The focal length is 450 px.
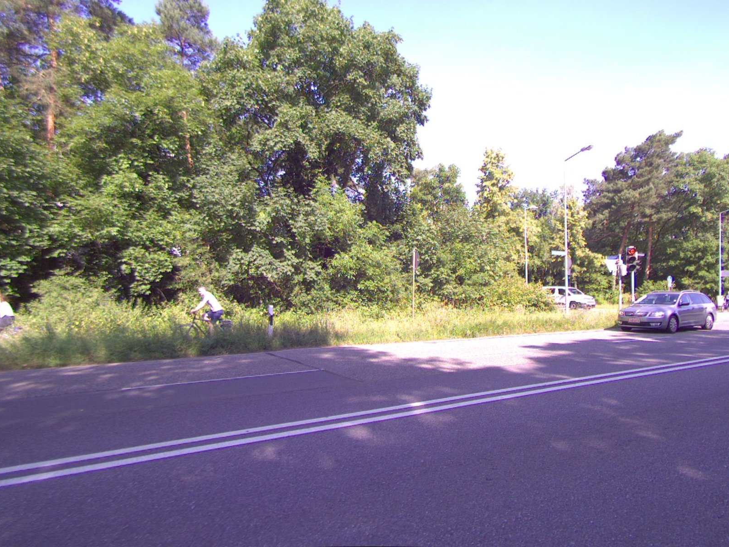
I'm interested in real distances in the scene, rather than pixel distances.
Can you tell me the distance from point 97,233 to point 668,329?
66.9ft

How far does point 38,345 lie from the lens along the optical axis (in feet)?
29.6

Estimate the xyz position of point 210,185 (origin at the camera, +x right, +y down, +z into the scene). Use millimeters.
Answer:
(-5156, -2845, 15167)

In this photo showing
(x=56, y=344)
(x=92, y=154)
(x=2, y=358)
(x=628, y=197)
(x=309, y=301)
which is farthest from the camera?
(x=628, y=197)

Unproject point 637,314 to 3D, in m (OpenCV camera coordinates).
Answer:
(9.94, 1.43, 16.11)

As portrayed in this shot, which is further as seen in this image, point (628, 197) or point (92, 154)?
point (628, 197)

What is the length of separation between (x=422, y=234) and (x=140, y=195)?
11.9 meters

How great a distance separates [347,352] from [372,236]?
32.9ft

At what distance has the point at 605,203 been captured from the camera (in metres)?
49.6

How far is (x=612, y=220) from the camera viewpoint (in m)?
48.7

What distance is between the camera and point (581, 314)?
17.8 meters

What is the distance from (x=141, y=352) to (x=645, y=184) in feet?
150

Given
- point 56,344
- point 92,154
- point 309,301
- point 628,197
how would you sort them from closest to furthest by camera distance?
point 56,344 < point 309,301 < point 92,154 < point 628,197

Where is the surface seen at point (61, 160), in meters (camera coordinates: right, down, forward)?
(-12.72, -4.56, 19.11)

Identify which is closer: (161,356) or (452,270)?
(161,356)

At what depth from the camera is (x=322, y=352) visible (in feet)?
32.5

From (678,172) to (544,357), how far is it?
48373mm

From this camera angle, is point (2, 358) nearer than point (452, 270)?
Yes

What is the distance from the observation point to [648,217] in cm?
4558

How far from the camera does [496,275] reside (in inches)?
997

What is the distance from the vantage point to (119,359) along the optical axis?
9371mm

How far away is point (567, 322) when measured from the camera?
54.8 ft

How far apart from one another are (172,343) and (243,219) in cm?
665
